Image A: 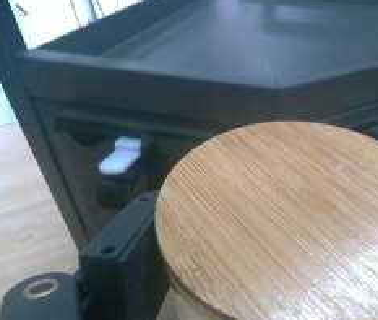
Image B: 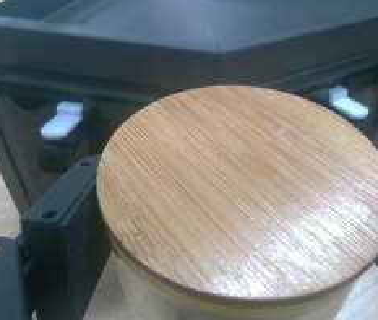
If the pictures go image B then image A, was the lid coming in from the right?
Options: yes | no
no
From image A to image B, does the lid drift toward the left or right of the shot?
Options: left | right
left
